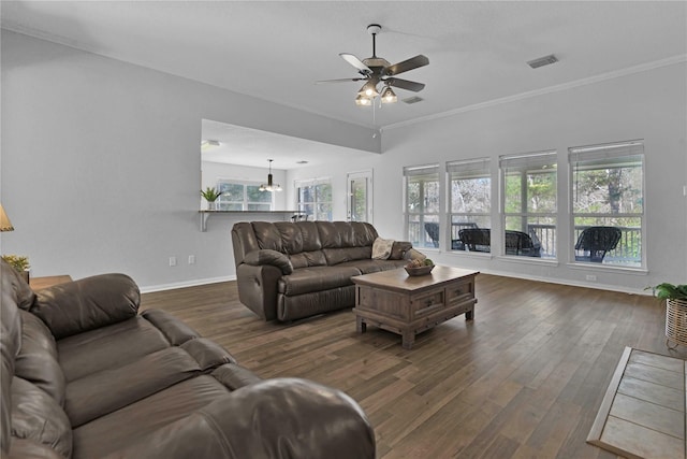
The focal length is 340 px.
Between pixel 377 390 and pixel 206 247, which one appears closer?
pixel 377 390

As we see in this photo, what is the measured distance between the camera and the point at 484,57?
4211 mm

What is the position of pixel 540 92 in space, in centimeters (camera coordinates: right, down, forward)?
(310, -214, 531)

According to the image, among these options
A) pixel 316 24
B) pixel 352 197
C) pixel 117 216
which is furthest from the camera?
pixel 352 197

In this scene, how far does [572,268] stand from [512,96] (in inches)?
114

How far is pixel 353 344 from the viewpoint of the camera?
2787 mm

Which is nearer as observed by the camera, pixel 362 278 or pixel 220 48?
pixel 362 278

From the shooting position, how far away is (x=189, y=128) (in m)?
4.83

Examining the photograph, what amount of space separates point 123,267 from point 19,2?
286 cm

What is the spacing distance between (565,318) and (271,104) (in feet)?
16.8

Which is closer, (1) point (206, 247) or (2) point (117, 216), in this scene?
(2) point (117, 216)

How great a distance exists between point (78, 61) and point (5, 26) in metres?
0.62

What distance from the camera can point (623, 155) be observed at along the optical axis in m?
4.66

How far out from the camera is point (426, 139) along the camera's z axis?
682 centimetres

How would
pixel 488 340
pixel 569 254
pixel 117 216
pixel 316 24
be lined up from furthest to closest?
pixel 569 254 → pixel 117 216 → pixel 316 24 → pixel 488 340

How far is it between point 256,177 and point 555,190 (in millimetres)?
7594

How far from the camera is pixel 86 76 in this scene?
4012 millimetres

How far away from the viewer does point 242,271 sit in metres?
3.61

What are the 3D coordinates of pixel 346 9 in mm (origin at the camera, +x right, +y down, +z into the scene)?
(26, -2092, 3211)

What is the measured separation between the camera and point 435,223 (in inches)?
271

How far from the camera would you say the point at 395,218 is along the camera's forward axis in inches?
293

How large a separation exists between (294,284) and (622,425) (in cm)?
249

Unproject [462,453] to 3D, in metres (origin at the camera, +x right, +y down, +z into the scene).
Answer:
(0.54, 1.01, 1.53)
